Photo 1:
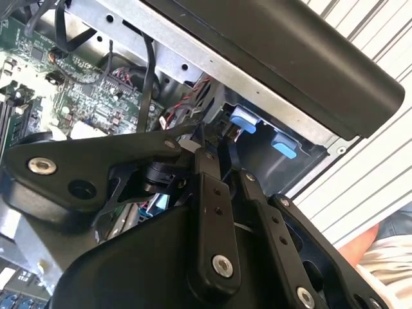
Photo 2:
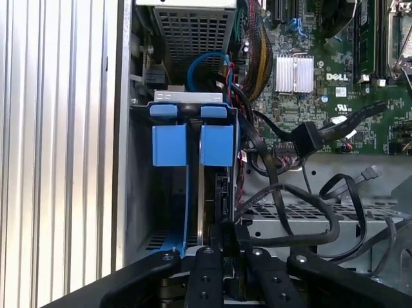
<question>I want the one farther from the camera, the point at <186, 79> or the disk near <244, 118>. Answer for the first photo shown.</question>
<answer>The point at <186, 79>, by depth.</answer>
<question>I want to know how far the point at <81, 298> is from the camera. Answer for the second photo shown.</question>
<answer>Somewhere near 8.0 centimeters.</answer>
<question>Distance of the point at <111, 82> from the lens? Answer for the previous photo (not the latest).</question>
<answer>Roughly 27.9 centimeters from the viewpoint.</answer>
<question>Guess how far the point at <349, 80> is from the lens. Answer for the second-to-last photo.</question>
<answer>Roughly 12.5 centimeters from the viewpoint.</answer>
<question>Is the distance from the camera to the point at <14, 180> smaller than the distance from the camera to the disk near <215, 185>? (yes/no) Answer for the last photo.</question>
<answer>No.</answer>
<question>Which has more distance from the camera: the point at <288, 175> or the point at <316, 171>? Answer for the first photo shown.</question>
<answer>The point at <288, 175> is further away.</answer>
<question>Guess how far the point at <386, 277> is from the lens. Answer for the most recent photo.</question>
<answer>19.7 centimeters.</answer>
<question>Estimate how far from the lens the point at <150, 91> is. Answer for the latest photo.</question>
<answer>The camera is 18.4 centimeters from the point at <150, 91>.</answer>
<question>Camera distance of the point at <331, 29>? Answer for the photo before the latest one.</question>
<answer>Maybe 12.0 centimeters.</answer>
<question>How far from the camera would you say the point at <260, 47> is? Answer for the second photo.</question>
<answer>About 22.0 centimeters.</answer>
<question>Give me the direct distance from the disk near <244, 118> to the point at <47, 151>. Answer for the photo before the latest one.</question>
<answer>About 10.6 centimeters, straight-line.</answer>
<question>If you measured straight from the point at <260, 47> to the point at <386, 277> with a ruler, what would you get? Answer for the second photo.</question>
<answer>I get 21.4 centimeters.</answer>
